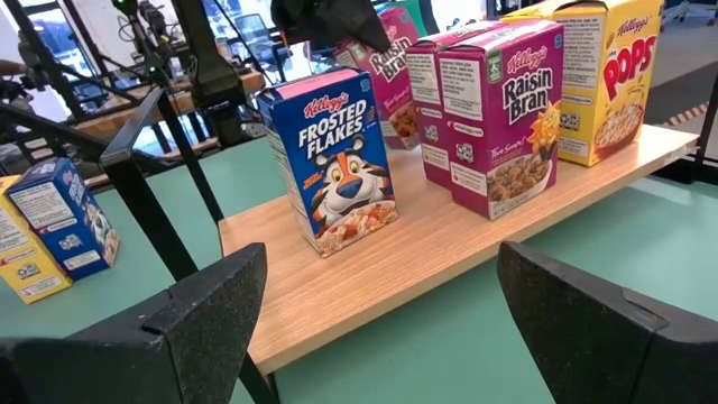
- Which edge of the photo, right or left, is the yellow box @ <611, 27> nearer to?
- right
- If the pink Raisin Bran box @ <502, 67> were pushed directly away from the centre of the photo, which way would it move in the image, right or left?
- right
